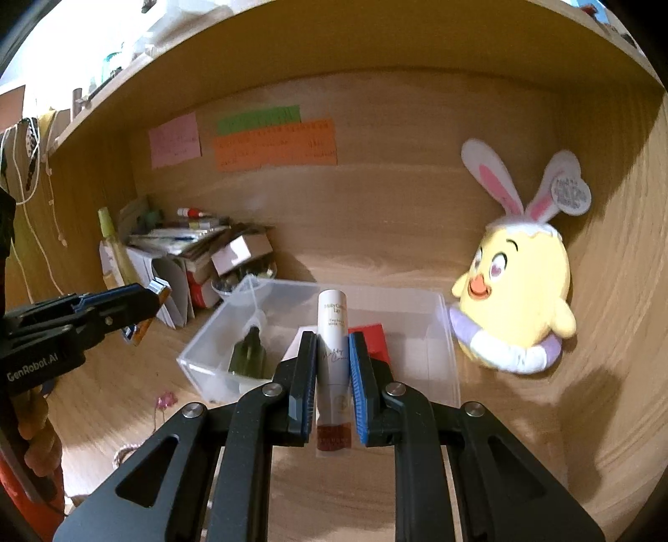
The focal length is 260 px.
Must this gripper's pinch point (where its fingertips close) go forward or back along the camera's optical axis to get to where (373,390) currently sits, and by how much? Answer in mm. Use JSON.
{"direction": "back", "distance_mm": 51}

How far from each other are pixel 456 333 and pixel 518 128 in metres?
0.28

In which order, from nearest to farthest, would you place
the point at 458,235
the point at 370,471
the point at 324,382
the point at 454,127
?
the point at 324,382, the point at 370,471, the point at 454,127, the point at 458,235

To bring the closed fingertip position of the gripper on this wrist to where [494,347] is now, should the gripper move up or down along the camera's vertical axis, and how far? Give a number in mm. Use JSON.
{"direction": "down", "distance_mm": 31}

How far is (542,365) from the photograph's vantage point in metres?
0.18

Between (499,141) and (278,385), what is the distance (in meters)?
0.35

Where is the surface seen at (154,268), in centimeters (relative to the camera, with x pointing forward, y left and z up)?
(30.6, 25.0, 1.2)

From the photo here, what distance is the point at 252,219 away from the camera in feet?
1.34

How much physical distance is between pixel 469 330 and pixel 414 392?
189 mm

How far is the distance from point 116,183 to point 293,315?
1.580ft

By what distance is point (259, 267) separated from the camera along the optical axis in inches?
15.71

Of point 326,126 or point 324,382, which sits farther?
point 326,126

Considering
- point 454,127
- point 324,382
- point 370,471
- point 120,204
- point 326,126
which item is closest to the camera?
point 324,382

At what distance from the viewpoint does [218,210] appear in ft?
1.37

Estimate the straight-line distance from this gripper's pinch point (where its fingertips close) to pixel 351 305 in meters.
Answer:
0.20

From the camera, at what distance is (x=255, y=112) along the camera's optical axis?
0.31 meters

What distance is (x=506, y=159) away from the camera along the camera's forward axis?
25.2cm

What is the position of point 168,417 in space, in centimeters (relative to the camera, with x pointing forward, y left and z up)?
(22.7, 19.1, -16.6)

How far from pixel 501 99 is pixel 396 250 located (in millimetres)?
272

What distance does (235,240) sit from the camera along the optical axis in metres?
0.35

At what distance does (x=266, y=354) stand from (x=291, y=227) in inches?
7.78

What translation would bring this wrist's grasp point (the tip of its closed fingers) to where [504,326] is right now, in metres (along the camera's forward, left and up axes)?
(0.078, -0.170, -0.013)

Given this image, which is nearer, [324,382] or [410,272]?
[324,382]

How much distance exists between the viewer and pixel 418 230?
13.58 inches

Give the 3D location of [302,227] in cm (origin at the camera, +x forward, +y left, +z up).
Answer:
(39.3, 4.2, 7.7)

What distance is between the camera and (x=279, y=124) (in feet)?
1.04

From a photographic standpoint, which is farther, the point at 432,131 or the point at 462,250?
the point at 462,250
